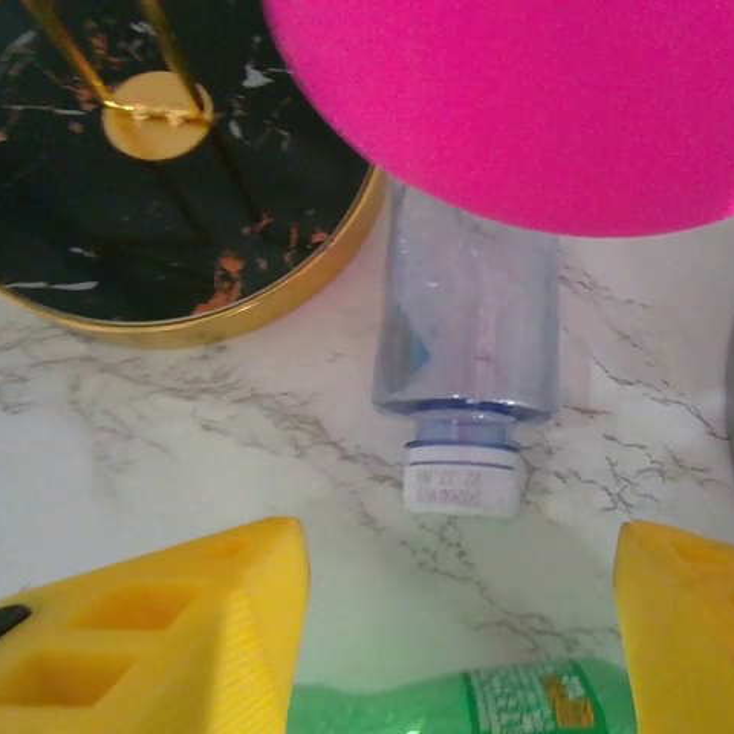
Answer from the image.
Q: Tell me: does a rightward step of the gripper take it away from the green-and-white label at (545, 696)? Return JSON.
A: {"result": false}
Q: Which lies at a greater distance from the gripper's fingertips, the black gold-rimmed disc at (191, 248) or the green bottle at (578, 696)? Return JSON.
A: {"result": "black gold-rimmed disc"}
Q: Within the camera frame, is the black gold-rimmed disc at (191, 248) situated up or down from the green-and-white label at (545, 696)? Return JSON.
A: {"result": "up"}
